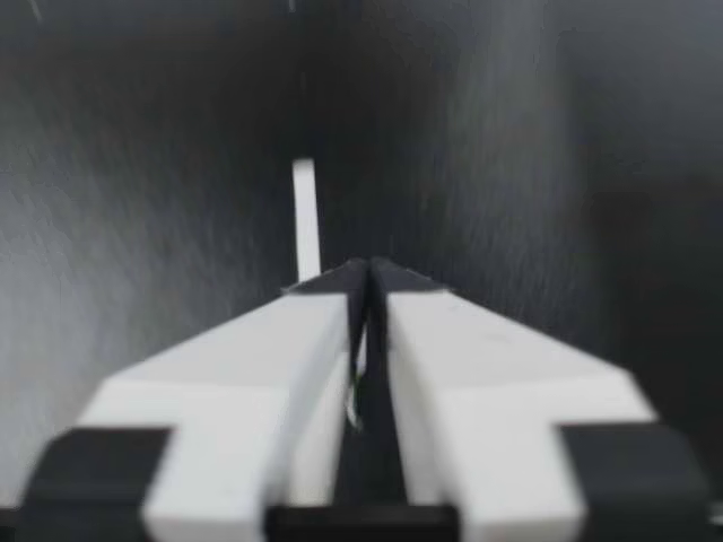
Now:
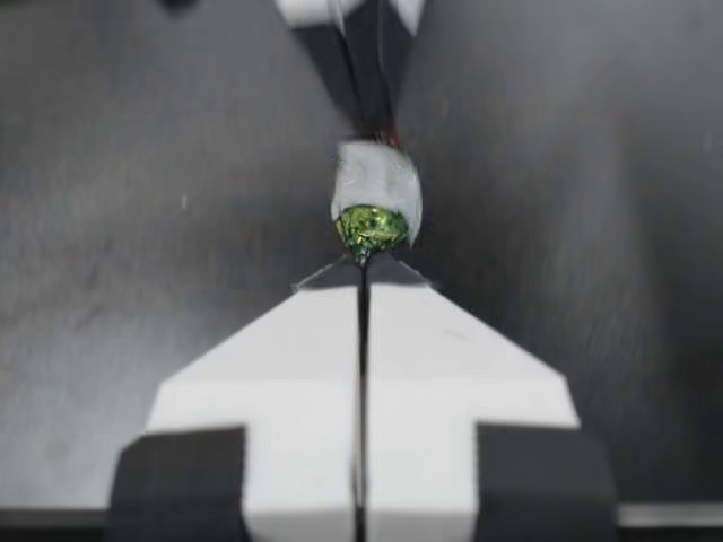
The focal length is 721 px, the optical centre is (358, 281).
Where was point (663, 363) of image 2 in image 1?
[572, 205]
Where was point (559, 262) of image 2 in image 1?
[468, 90]
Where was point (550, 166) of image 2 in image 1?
out of view
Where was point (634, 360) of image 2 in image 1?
[541, 201]
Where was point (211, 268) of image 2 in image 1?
[59, 74]
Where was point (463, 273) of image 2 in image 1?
[359, 96]
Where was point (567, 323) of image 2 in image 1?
[472, 157]
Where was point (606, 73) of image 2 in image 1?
out of view
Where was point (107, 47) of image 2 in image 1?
out of view
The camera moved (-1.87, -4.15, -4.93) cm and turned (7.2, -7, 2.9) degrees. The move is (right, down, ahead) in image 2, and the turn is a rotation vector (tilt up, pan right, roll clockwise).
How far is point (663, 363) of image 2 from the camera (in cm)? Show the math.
Match in image 1: (572, 205)
Lens distortion: small
Corrected for the turn = (572, 205) rotated by (-7.2, 7, -2.9) degrees = (668, 281)
Disparity in y = 281 − 363 = -82 px
Pixels from centre = 281 − 281 = 0 px
Depth = (focal length × move down − pixels from centre × move ahead) / disparity = (721 × (-4.15) − 0 × (-4.93)) / (-82) = (-2992.15 − 0) / (-82) = -2992.15 / (-82) = 36.5 cm
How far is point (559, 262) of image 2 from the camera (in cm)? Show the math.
Match in image 1: (468, 90)
Lens distortion: small
Corrected for the turn = (468, 90) rotated by (-7.2, 7, -2.9) degrees = (549, 173)
Disparity in y = 173 − 262 = -89 px
Pixels from centre = 173 − 281 = -108 px
Depth = (focal length × move down − pixels from centre × move ahead) / disparity = (721 × (-4.15) − (-108) × (-4.93)) / (-89) = (-2992.15 − 532.44) / (-89) = -3524.59 / (-89) = 39.6 cm
